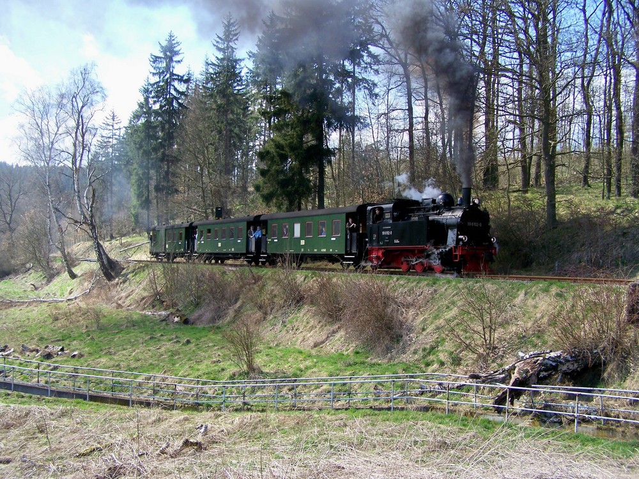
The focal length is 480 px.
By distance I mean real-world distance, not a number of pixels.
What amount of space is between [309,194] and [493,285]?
58.6ft

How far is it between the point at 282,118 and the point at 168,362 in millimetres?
18278

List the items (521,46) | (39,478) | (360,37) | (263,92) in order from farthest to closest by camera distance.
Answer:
(263,92) > (360,37) > (521,46) > (39,478)

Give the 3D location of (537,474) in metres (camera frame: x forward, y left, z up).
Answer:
(6.68, -3.00, -3.24)

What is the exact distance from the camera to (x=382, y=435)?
29.5ft

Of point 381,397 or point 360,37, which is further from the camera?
point 360,37

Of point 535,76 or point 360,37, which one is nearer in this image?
point 535,76

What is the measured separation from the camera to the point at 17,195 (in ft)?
182

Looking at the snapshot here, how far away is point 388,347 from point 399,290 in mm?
2203

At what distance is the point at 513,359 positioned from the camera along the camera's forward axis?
36.7ft

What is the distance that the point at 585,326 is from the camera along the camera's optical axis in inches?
408

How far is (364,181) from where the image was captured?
34375 millimetres

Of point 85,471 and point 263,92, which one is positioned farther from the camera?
point 263,92

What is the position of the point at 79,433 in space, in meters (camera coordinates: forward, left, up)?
(10.17, 5.03, -4.07)

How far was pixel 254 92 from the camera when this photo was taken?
38.1m

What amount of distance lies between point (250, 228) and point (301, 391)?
1493 centimetres

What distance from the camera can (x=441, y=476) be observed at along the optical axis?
6.94 meters

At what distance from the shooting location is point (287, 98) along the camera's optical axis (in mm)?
29922

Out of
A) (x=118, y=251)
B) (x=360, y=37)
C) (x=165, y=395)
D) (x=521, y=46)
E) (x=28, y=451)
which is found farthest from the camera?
(x=118, y=251)

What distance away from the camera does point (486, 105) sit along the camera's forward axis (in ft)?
70.4

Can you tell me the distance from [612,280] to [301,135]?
69.9 ft

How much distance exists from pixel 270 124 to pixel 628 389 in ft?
93.8

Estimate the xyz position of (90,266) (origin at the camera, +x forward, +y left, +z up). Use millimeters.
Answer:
(38719, 18295, -2169)
